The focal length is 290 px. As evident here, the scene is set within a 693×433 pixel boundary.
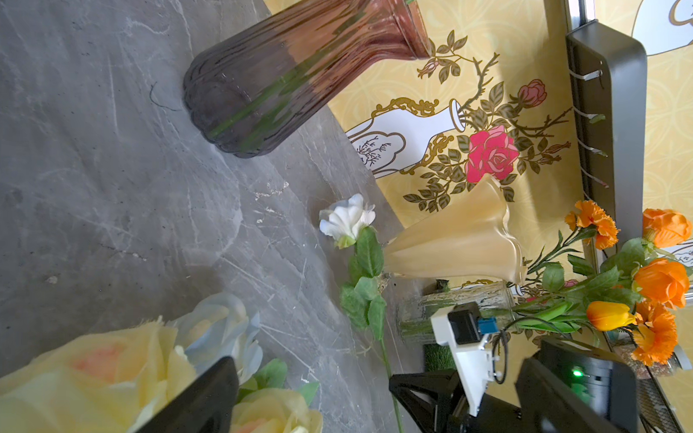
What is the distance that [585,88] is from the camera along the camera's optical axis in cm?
38.1

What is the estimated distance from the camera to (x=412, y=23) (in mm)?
196

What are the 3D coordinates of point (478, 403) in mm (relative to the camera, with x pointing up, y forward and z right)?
(-171, 270, 130)

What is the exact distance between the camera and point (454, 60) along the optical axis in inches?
18.21

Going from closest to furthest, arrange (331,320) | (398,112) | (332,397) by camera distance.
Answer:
(332,397)
(331,320)
(398,112)

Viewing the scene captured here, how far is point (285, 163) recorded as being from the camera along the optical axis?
38.0cm

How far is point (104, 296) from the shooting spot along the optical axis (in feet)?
0.65

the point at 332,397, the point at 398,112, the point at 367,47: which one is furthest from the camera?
the point at 398,112

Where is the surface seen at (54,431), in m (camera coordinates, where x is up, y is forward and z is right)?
(-0.070, 0.110, -0.100)

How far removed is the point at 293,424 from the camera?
6.71 inches

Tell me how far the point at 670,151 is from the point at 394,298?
57.7 cm

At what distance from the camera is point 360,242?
38.9 centimetres

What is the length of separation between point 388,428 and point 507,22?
0.59 m

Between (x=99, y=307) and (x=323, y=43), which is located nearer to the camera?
(x=99, y=307)

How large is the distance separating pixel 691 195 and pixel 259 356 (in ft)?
2.74

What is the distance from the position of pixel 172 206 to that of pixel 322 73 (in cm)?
15.9

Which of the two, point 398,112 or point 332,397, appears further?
point 398,112

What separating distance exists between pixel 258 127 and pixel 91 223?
13.8 centimetres

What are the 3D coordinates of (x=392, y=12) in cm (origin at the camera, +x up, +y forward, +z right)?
(13.1, 19.1, 3.2)

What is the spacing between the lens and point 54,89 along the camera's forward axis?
0.675 ft

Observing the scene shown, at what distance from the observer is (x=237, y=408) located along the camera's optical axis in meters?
0.19

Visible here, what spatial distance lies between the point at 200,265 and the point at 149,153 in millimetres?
93
